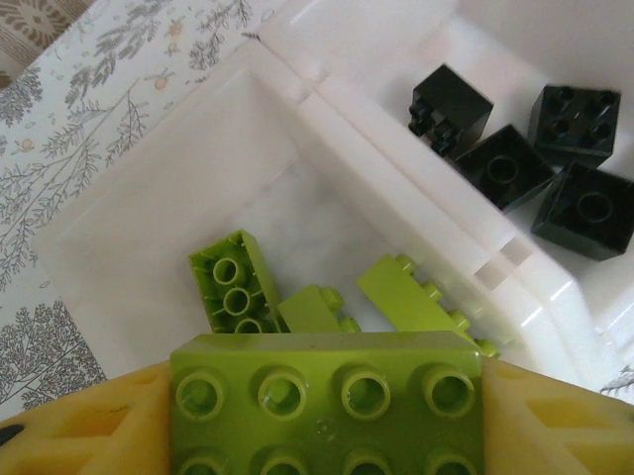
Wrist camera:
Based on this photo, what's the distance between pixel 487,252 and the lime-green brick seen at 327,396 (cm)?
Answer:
Around 6.7 centimeters.
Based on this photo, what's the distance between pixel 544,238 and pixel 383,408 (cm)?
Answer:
Around 14.0 centimeters.
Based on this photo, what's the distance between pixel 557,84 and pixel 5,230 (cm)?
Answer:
Around 34.5 centimeters.
